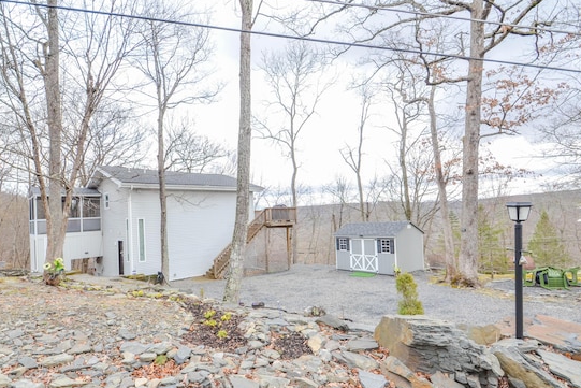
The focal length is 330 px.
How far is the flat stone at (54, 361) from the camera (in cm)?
296.9
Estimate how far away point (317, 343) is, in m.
3.75
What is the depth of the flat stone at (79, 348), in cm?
327.7
